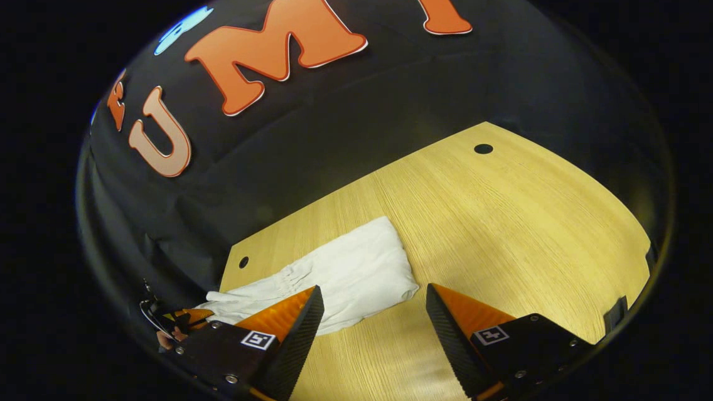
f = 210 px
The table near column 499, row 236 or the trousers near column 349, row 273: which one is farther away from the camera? the trousers
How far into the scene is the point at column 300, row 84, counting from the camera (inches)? 16.1 in
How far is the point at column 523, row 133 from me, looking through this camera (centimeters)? 52.9 cm
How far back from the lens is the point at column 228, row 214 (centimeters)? 69.3 cm
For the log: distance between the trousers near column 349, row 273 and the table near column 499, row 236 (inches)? 12.0 in
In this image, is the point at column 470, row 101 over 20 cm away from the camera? yes
